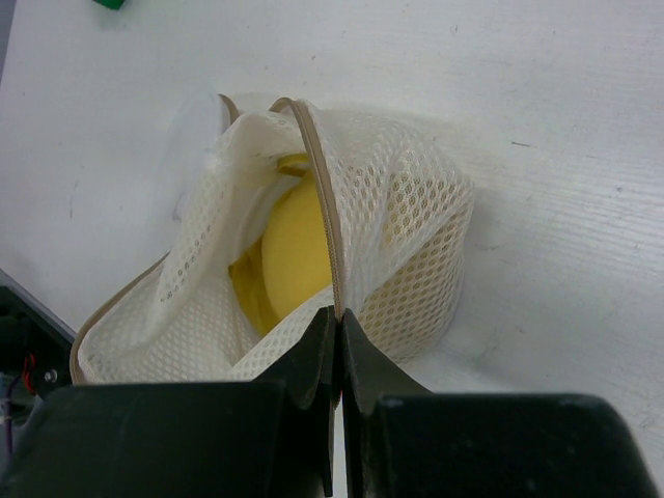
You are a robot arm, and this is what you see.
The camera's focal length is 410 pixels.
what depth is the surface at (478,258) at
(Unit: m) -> roughly 0.225 meters
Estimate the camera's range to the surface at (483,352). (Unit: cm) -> roughly 22.1 centimeters
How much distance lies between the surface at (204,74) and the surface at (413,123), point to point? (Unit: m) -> roughly 0.205 meters
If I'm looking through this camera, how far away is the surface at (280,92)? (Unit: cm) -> roughly 30.4 centimeters
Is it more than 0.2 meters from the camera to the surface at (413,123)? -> yes
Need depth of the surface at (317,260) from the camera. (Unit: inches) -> roughly 8.8 inches
